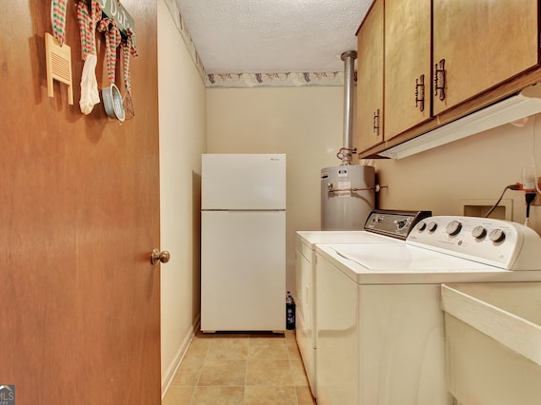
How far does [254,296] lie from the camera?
2294 millimetres

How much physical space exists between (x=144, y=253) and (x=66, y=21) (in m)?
0.69

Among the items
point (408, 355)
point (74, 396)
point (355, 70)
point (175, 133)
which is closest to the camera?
point (74, 396)

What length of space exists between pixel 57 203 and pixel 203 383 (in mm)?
1675

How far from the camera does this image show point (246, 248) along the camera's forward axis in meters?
2.31

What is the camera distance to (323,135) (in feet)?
9.70

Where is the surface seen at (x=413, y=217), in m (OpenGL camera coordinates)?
(0.82, -0.09, -1.53)

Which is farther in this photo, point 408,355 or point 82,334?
point 408,355

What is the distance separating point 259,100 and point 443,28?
2086 millimetres

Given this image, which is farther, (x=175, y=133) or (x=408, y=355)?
(x=175, y=133)

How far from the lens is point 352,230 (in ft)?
7.44

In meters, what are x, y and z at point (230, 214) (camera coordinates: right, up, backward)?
(-0.36, -0.11, -2.31)

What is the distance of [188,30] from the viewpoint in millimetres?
2132

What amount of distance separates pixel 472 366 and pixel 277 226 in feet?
5.57

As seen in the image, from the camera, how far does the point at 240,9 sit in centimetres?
191

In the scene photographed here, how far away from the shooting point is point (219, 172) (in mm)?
2311

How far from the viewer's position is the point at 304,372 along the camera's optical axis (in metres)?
1.83

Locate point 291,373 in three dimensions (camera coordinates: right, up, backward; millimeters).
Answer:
(144, -1199, -1815)

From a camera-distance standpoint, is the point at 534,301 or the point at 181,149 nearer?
the point at 534,301

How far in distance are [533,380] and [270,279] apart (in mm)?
1861

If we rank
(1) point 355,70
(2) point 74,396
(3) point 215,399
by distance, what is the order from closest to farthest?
(2) point 74,396 < (3) point 215,399 < (1) point 355,70

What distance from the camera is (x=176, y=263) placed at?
6.12 ft

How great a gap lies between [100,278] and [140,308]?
0.28 metres
